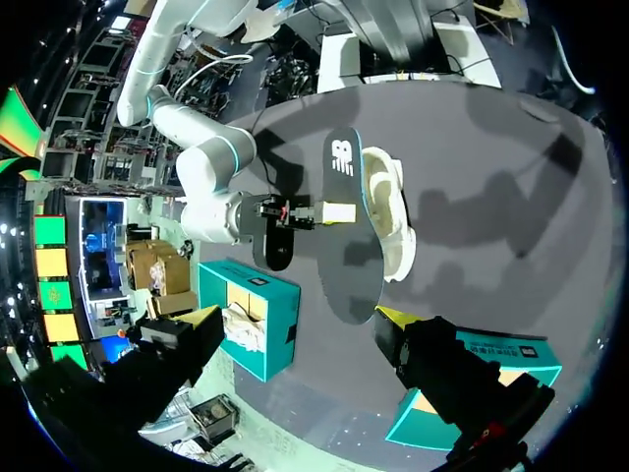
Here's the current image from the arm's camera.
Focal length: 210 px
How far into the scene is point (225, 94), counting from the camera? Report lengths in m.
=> I'd say 2.161 metres.
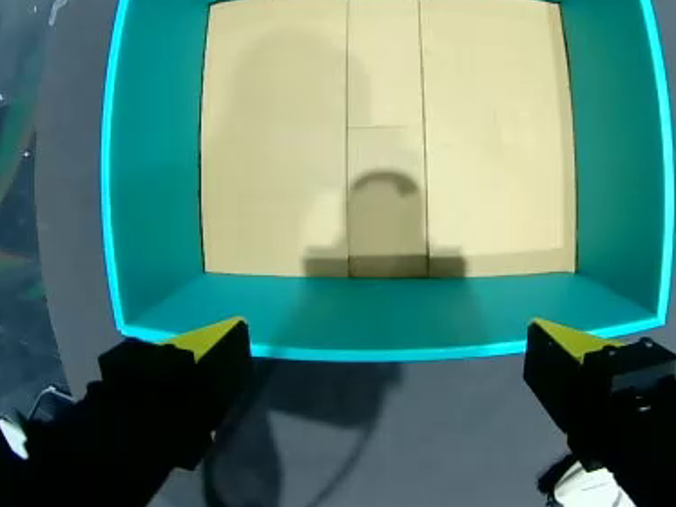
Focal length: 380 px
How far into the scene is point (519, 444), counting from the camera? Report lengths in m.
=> I'd say 0.364 metres.
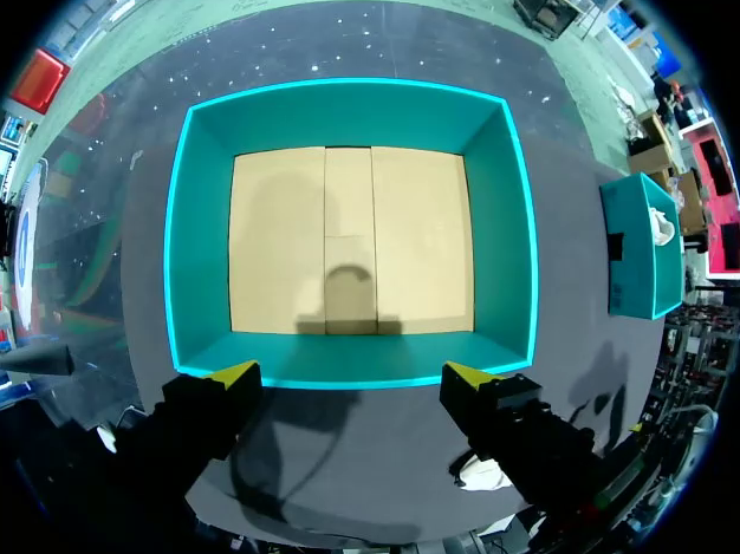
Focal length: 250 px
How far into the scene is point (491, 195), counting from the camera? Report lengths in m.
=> I'd say 0.281 metres.
